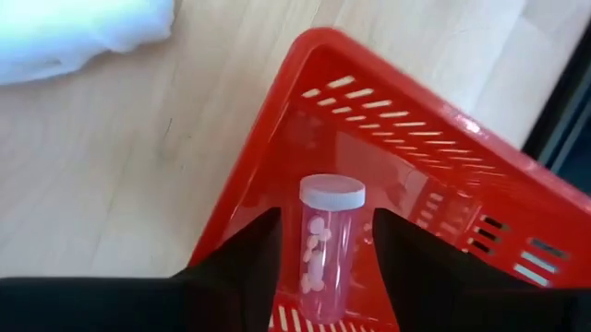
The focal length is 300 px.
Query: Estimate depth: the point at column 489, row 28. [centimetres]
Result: It's roughly 18.2 centimetres from the lens.
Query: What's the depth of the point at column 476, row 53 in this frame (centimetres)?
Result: Maybe 18.3 centimetres.
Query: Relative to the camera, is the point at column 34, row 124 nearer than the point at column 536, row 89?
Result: yes
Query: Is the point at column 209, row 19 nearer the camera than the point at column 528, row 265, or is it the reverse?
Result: The point at column 209, row 19 is nearer the lens.
